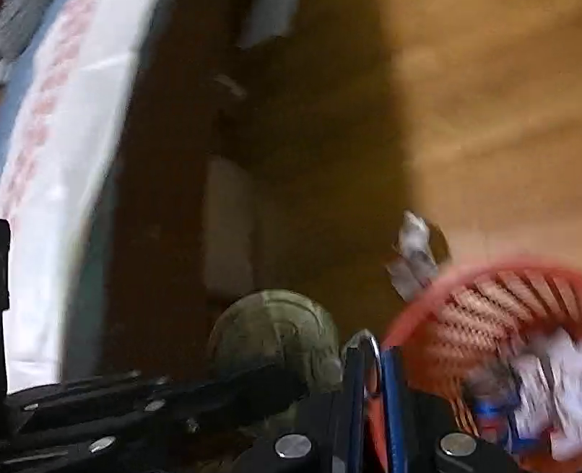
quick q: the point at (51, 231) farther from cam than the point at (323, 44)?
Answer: no
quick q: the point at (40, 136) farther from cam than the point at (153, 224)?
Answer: yes
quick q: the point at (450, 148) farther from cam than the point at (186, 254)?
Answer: yes
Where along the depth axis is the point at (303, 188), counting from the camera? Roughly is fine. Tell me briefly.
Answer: 90cm, roughly.
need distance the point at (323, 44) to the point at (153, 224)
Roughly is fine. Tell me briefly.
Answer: Roughly 67cm in a straight line.
